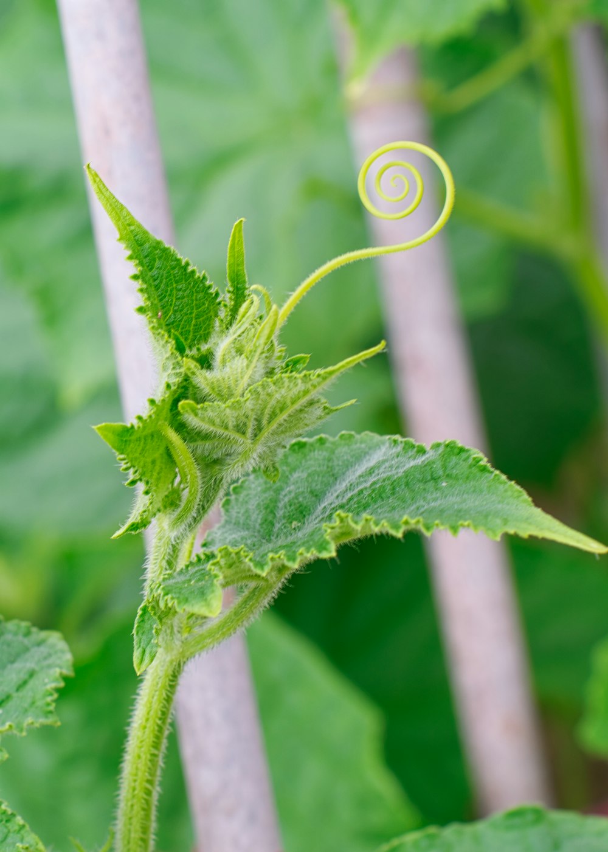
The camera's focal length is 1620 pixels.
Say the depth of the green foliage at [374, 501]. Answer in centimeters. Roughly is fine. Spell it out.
Twenty-eight centimetres

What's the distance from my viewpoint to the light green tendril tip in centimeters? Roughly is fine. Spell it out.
Twenty-eight centimetres

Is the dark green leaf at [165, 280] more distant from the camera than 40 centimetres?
No

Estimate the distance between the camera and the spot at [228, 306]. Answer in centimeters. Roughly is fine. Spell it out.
Twenty-eight centimetres

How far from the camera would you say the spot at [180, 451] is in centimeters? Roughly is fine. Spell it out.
Twenty-seven centimetres

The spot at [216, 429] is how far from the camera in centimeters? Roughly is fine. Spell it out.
Twenty-seven centimetres

